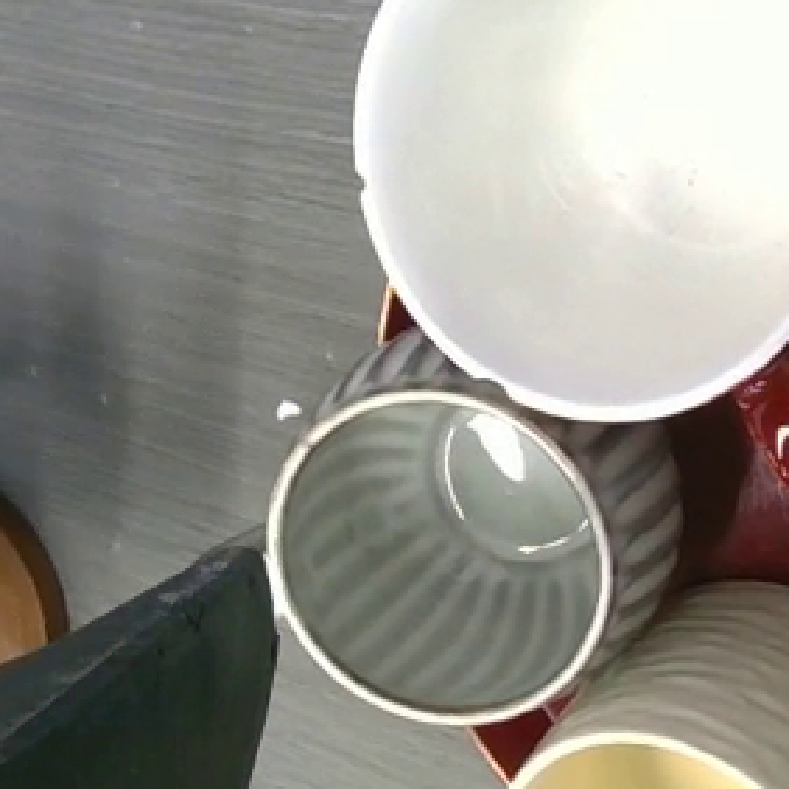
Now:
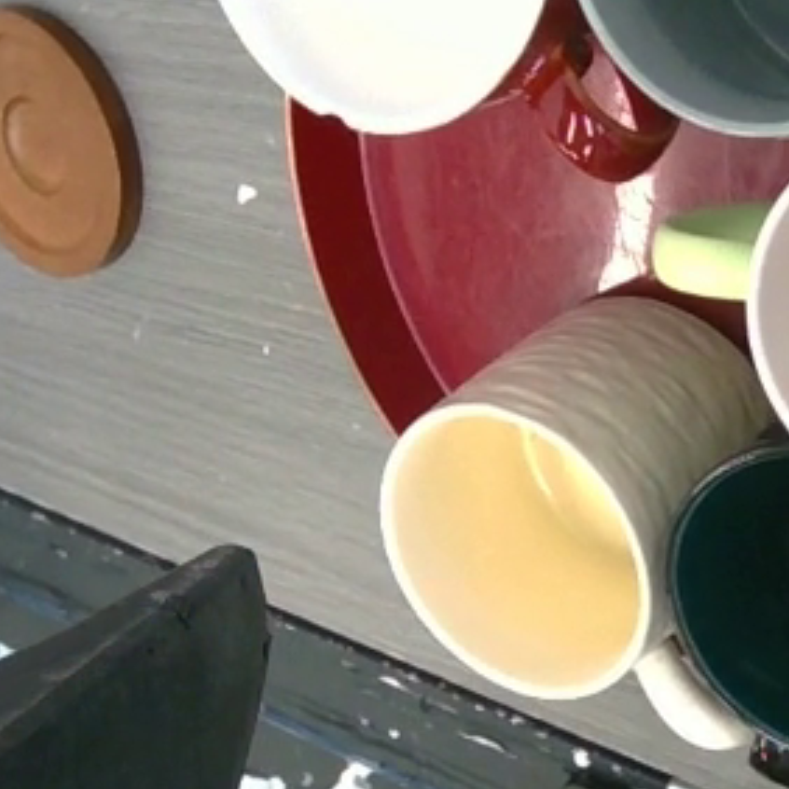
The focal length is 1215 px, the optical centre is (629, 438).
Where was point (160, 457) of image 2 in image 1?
hidden
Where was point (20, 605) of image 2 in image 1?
out of view
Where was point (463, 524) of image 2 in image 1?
out of view
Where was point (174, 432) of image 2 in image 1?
hidden
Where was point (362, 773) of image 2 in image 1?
out of view
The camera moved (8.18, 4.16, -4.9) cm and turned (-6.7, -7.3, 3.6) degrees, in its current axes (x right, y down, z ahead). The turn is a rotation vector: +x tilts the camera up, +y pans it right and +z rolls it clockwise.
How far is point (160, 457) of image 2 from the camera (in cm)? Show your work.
In image 1: hidden, so can't triangulate
Depth by eye ~ 54.9 cm
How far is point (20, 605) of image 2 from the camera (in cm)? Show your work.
In image 1: out of view, so can't triangulate
Depth by eye ~ 65.7 cm
